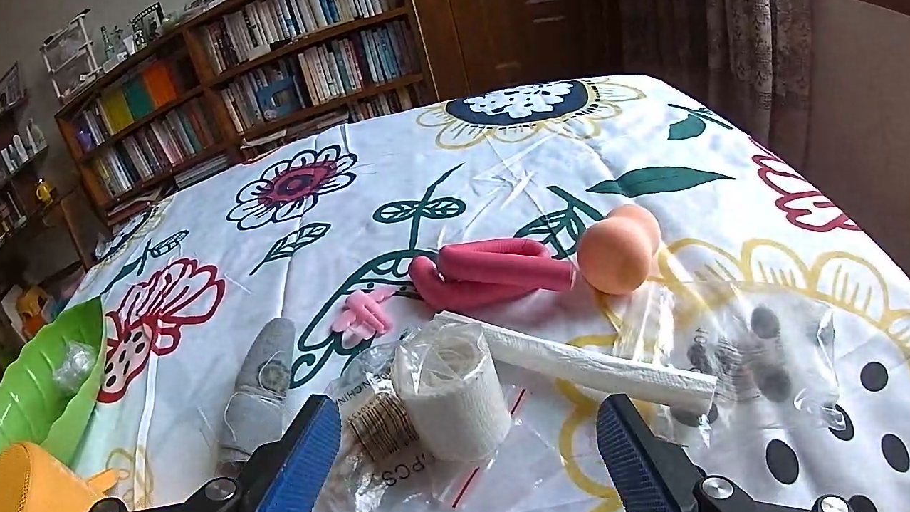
**Does a push to the left in the image carry the pink foam tube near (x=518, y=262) toward or away from the long white paper-wrapped roll near (x=688, y=391)?**
away from

**Suppose a radar at the camera lens pinged once. Would the echo off the pink foam tube arrive after the echo off the white gauze roll near (x=446, y=384)?**
yes

**If this photo were printed on thin paper and held up to a light, would the pink foam tube look to the right or left of the long white paper-wrapped roll near (x=688, y=391) when seen from the front?**
left

**Should the photographer's focus distance for the white gauze roll near (x=446, y=384) be set nearer or farther compared with that for the pink foam tube?**
nearer

